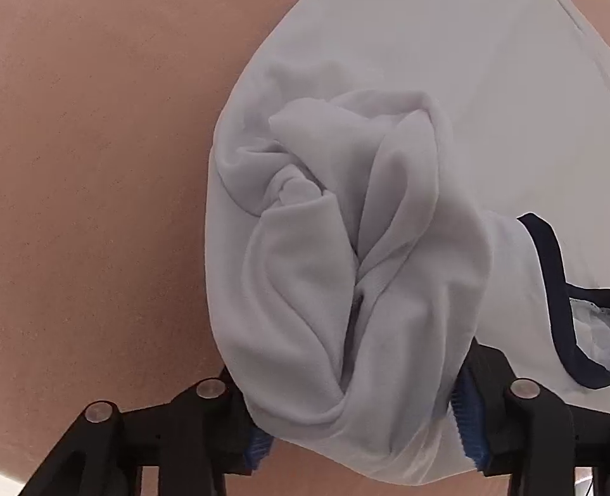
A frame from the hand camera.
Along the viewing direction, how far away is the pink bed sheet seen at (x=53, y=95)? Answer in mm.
91 millimeters
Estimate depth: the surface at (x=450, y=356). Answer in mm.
84 millimeters
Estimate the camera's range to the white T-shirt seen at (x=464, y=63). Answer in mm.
160 millimeters
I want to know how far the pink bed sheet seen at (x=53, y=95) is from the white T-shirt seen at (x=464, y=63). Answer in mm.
171 millimeters
